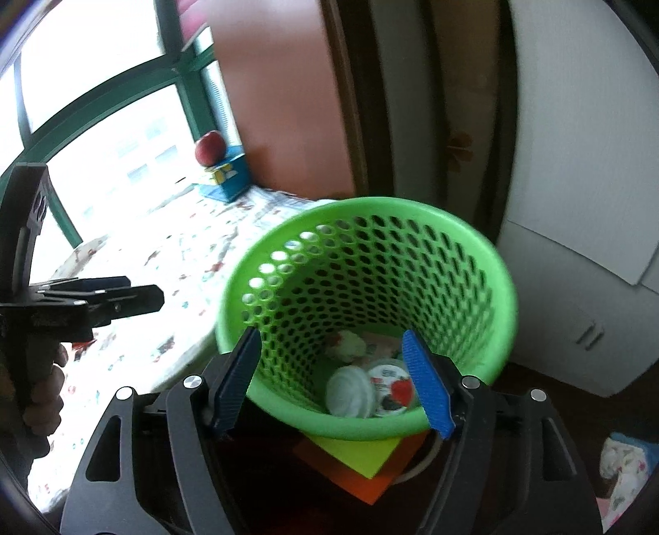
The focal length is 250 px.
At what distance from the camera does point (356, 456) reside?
0.955 ft

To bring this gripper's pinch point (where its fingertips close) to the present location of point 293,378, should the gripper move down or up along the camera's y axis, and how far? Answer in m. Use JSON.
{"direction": "down", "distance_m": 0.103}

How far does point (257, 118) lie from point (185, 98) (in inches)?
22.40

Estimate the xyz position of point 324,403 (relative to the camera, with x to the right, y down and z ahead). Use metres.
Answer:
(-0.010, 0.201, 0.333)

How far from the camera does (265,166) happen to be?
0.479m

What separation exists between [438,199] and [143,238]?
0.797 meters

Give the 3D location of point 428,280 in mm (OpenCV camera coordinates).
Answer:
(128, 20, 319)

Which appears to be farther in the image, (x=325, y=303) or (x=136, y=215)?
(x=136, y=215)

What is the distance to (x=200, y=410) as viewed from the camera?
0.207 feet

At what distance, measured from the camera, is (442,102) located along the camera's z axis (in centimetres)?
43.3

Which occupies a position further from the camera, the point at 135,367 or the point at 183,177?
the point at 183,177

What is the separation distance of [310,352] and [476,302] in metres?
0.246

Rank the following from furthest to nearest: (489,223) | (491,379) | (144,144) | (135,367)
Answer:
(144,144), (489,223), (135,367), (491,379)

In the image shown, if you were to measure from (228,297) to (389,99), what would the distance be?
35.4 centimetres

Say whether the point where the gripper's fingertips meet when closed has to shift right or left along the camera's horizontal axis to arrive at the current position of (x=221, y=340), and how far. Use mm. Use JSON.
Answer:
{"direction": "left", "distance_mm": 91}

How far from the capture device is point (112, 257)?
522 millimetres

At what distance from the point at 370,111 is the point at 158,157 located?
0.816 meters

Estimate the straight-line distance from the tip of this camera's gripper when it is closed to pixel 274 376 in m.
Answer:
0.135

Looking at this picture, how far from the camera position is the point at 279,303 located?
31.1 centimetres

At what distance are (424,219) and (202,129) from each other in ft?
2.859

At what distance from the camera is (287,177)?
1.492 feet

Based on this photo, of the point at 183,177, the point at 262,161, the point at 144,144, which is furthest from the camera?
the point at 183,177

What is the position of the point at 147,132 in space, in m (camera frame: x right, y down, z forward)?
(-0.652, -0.473, 0.631)

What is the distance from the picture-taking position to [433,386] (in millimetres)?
78

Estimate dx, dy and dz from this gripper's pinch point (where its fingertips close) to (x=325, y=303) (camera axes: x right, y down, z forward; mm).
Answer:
(-11, 19, 250)

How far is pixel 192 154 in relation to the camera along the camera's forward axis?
0.803m

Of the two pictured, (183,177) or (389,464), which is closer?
(389,464)
